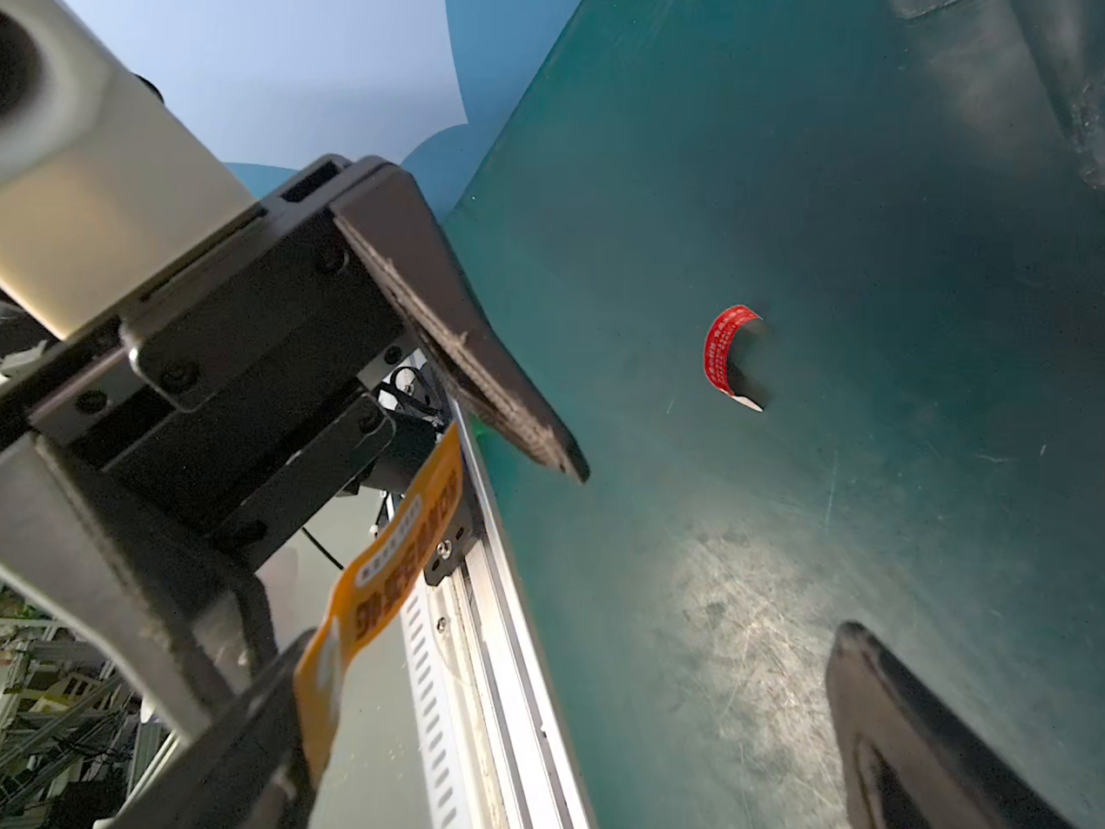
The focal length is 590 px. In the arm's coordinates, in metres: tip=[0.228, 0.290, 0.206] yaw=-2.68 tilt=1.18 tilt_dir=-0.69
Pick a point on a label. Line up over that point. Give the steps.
Label: at (378, 579)
Going straight down, the gripper lands at: (950, 696)
Gap right in the image ≈ -0.038 m
Gap up in the image ≈ 0.015 m
Image right, in the arm's axes = (cos(yaw), sin(yaw)) = (cos(-2.68), sin(-2.68)) = (-0.895, -0.445)
Image up, in the arm's axes = (-sin(yaw), cos(yaw)) = (0.445, -0.895)
Move = gap right * image right + gap up * image up = -0.038 * (-0.895, -0.445) + 0.015 * (0.445, -0.895) = (0.041, 0.003) m
Target = tip + move = (0.228, 0.290) + (0.041, 0.003) = (0.269, 0.293) m
Length of the move = sqrt(0.041^2 + 0.003^2) = 0.041 m
Lined up already (within 0.02 m)? 0.041 >= 0.02, so no
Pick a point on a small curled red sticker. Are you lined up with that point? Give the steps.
Small curled red sticker: at (737, 314)
Going straight down, the gripper lands at: (950, 696)
Gap right in the image ≈ -0.054 m
Gap up in the image ≈ 0.177 m
Image right, in the arm's axes = (cos(yaw), sin(yaw)) = (cos(-2.68), sin(-2.68)) = (-0.895, -0.445)
Image up, in the arm's axes = (-sin(yaw), cos(yaw)) = (0.445, -0.895)
Move = gap right * image right + gap up * image up = -0.054 * (-0.895, -0.445) + 0.177 * (0.445, -0.895) = (0.127, -0.134) m
Target = tip + move = (0.228, 0.290) + (0.127, -0.134) = (0.355, 0.156) m
Length of the move = sqrt(0.127^2 + (-0.134)^2) = 0.185 m
Lined up (within 0.02 m)? 0.185 >= 0.02, so no
